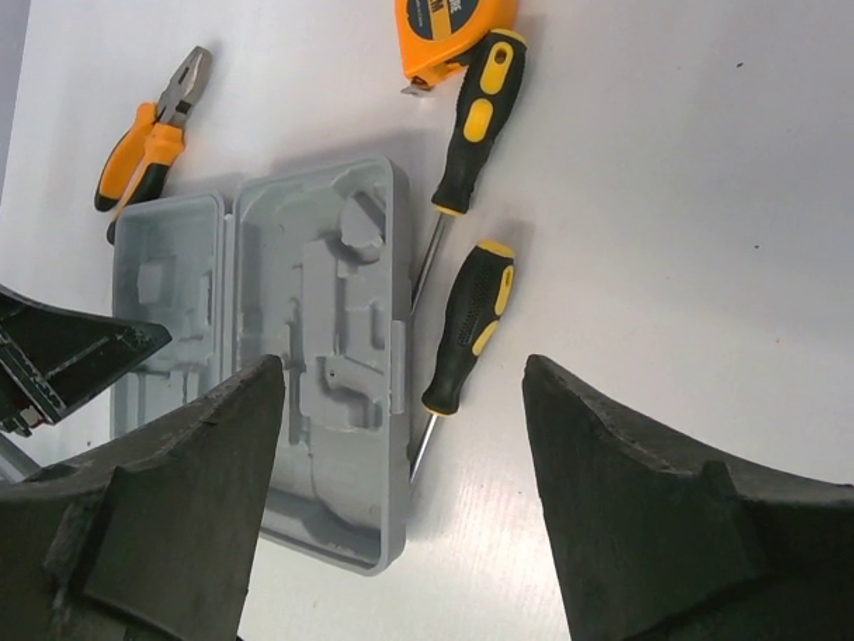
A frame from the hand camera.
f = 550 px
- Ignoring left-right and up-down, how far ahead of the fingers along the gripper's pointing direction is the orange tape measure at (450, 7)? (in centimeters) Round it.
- Estimated 19 centimeters.
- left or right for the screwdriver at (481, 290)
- Right, as far as I can tell.
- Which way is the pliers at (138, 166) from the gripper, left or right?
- Easy: left.
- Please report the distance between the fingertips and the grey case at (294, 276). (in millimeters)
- I estimate 187 millimeters.
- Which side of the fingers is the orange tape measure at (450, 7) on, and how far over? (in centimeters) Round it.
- Something like 2 centimeters right.
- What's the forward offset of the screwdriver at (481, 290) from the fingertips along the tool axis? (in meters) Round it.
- I'd say 0.07 meters.
